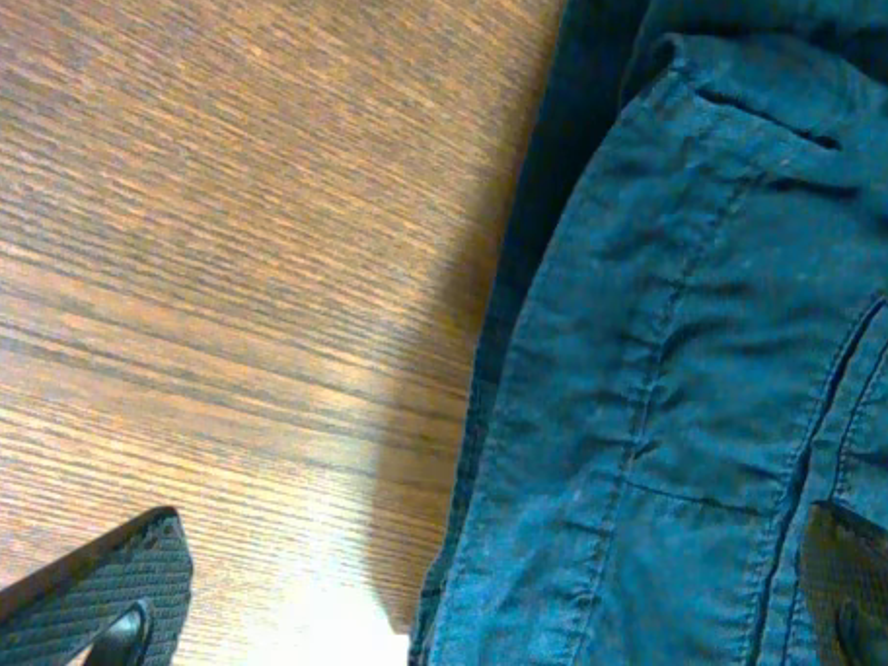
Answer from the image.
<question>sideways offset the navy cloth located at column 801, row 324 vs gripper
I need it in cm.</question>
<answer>right by 9.9</answer>
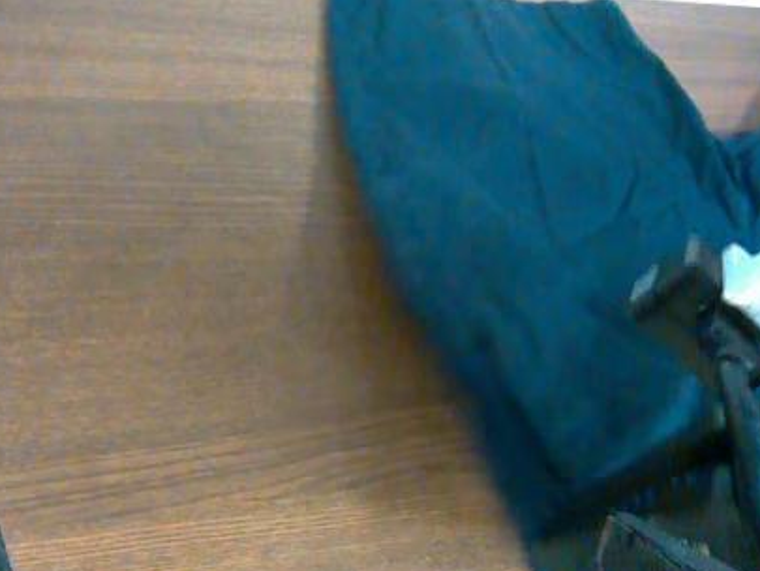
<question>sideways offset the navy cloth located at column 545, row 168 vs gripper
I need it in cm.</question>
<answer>right by 17.4</answer>
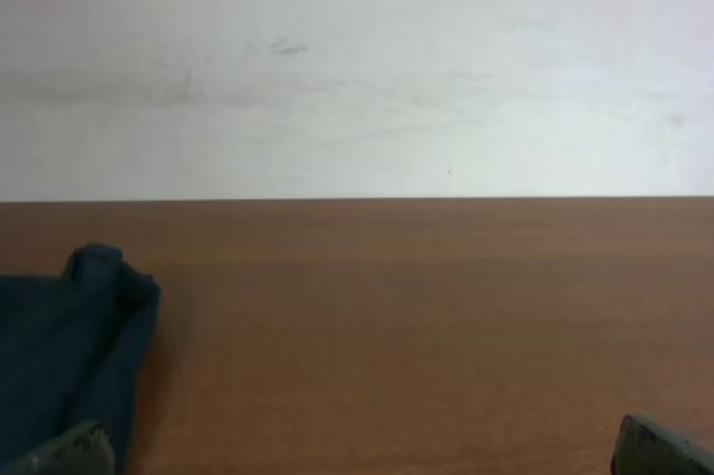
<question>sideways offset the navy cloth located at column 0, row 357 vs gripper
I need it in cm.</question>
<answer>left by 20.6</answer>
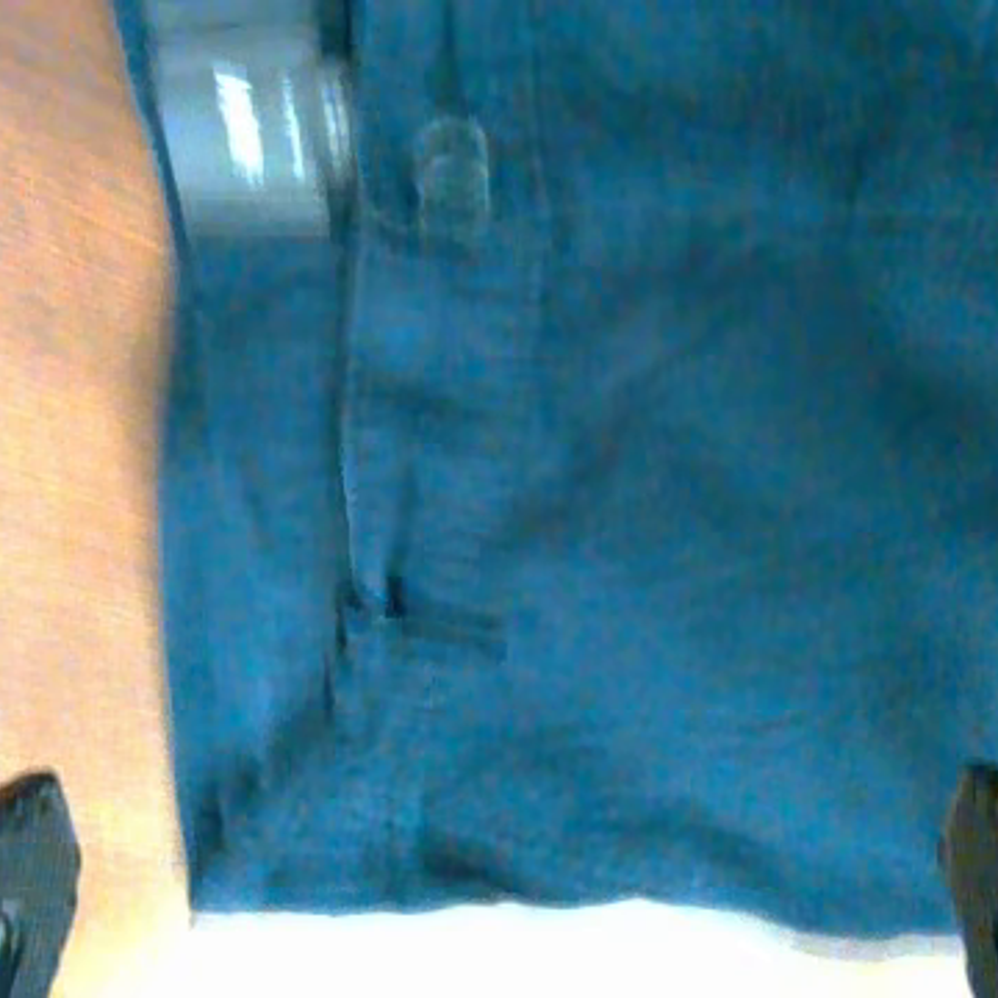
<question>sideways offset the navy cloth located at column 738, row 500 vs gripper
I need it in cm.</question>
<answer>right by 6.1</answer>
